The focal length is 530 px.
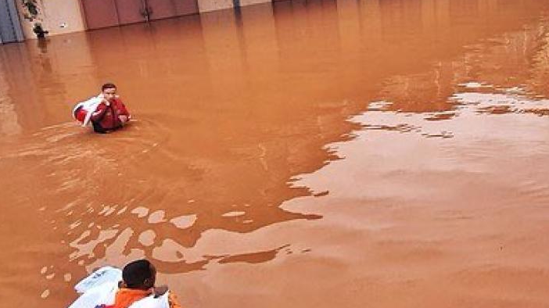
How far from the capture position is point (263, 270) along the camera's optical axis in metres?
3.09

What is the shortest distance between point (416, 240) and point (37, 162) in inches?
135

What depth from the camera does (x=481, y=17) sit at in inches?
500

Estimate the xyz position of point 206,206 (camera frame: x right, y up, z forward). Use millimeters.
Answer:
(-494, -379, 3834)

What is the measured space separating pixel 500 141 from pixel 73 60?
8.18 meters

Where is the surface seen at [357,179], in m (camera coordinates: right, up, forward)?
(0.62, -0.19, 4.15)

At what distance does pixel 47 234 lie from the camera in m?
3.53

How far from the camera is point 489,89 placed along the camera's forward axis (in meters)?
6.49

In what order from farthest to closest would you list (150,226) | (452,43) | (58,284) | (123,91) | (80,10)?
(80,10), (452,43), (123,91), (150,226), (58,284)

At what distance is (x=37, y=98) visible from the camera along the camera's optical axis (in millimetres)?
7302

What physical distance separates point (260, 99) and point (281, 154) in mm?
1897

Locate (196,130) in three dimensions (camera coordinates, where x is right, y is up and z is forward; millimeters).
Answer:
(-815, 249, 5475)

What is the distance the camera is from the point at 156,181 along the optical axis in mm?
4307

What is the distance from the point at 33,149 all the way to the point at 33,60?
240 inches

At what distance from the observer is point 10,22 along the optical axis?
12.7 metres

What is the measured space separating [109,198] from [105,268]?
4.78 feet

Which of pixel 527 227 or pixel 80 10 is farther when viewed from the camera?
pixel 80 10

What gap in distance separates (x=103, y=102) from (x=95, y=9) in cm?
1045

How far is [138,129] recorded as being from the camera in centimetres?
564

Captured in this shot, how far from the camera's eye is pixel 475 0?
53.9 ft

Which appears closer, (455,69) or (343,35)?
(455,69)

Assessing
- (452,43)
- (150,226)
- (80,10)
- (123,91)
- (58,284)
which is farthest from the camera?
(80,10)

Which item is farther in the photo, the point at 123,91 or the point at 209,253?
the point at 123,91
